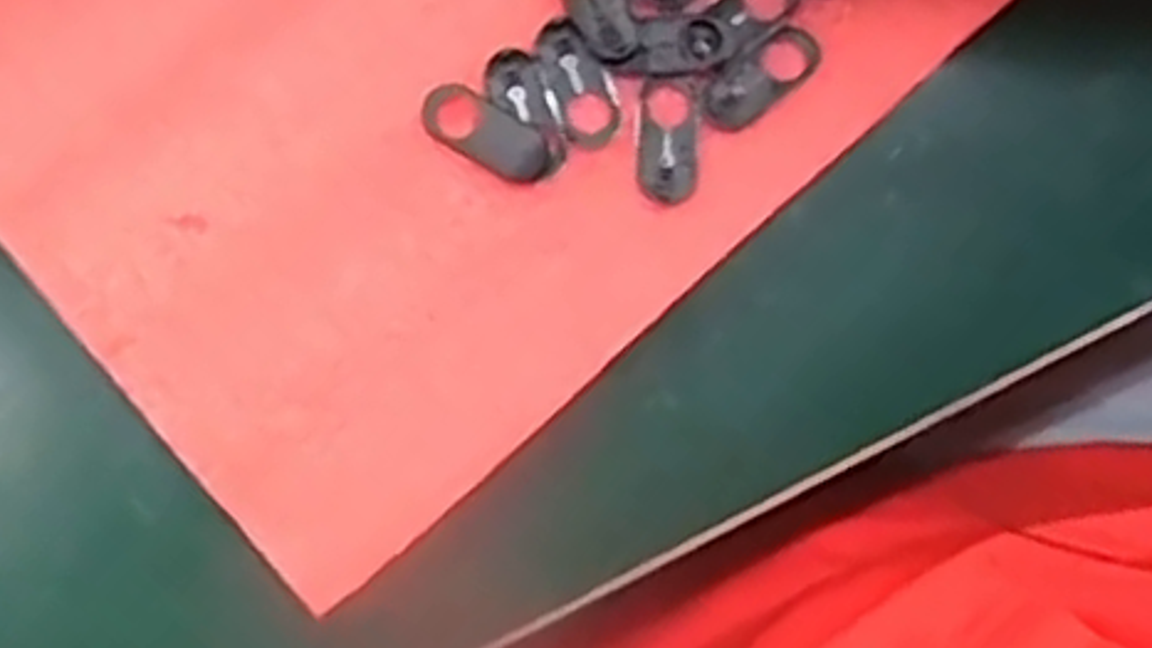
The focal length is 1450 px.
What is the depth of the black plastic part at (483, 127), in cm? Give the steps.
Endpoints: (426, 95), (553, 172)
True span ≈ 3.4 cm
Span in the image = √((553 - 426)² + (172 - 95)²) = 149 px
Distance from the camera = focal length · true span / span in the image = 1450 · 3.4 / 149 = 33.1 cm
